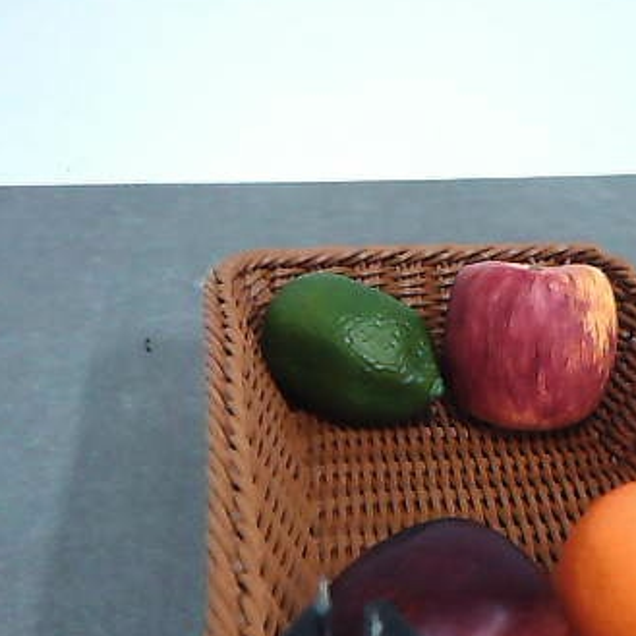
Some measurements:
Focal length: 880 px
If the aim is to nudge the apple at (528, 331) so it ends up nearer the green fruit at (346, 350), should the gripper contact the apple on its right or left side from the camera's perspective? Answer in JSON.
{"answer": "right"}
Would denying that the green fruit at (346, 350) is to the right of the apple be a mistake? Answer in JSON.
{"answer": "no"}
